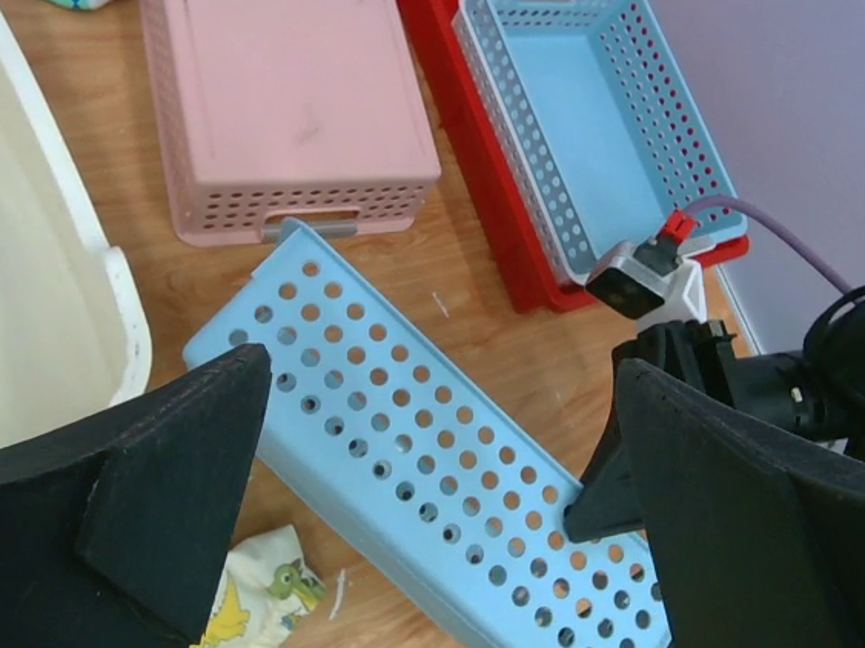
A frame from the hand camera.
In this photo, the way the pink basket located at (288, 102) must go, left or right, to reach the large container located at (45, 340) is left.
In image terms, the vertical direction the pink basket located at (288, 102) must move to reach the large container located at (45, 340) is down.
